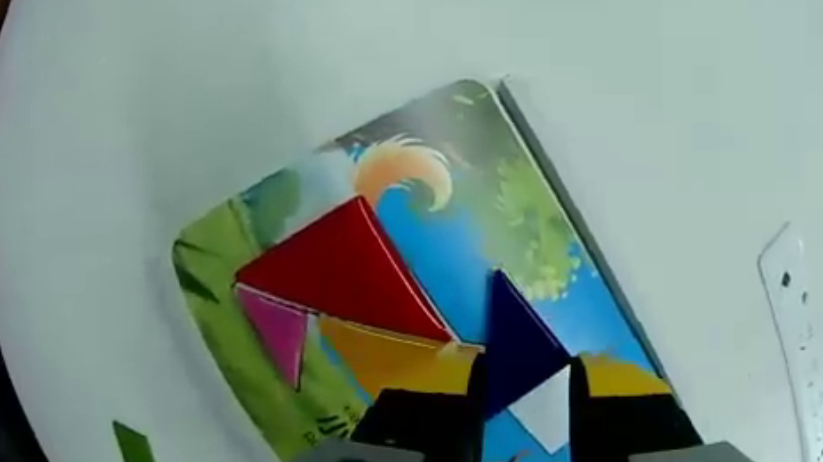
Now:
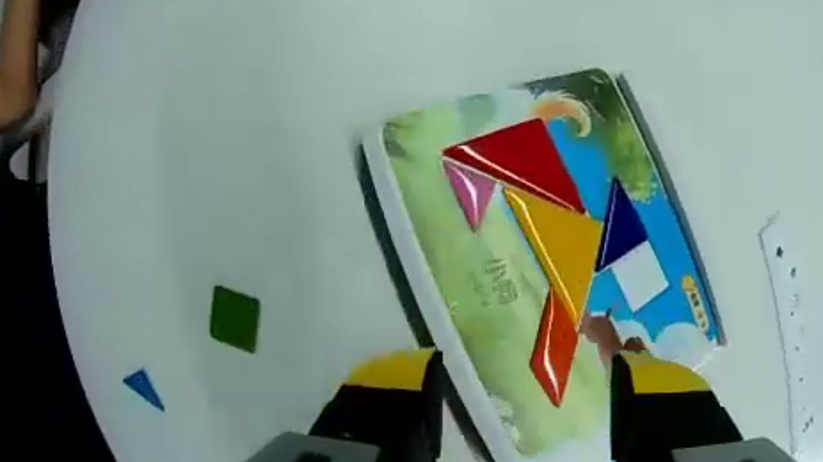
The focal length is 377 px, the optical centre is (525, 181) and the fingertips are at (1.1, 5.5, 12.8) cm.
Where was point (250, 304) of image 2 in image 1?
[142, 440]
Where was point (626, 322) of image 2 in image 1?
out of view
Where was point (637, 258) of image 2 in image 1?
[551, 391]
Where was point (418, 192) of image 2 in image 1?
[222, 338]
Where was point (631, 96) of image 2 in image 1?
[522, 117]
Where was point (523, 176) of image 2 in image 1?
[340, 301]
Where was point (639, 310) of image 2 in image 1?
[559, 450]
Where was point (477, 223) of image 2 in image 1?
[294, 372]
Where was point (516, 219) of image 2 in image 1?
[344, 361]
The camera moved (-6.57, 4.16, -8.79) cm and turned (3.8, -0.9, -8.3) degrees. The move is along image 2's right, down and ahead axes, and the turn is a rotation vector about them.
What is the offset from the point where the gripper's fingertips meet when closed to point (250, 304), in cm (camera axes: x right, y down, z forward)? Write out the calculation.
Match in image 1: (142, 440)
Lens distortion: too large to triangulate
Depth by eye ≈ 15.7 cm
Right of the camera ≈ -15.0 cm
Down from the camera ≈ 6.7 cm
Offset = (right, down, depth) - fingertips = (-15.0, 6.7, 15.7) - (1.1, 5.5, 12.8) = (-16.1, 1.2, 2.9) cm
Between the fingers? no
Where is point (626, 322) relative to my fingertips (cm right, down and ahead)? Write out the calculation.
Match in image 1: out of view, so can't triangulate
Depth by eye ≈ 19.9 cm
Right of the camera ≈ 5.8 cm
Down from the camera ≈ 8.0 cm
Offset = (right, down, depth) - fingertips = (5.8, 8.0, 19.9) - (1.1, 5.5, 12.8) = (4.7, 2.5, 7.1) cm
Between the fingers? no
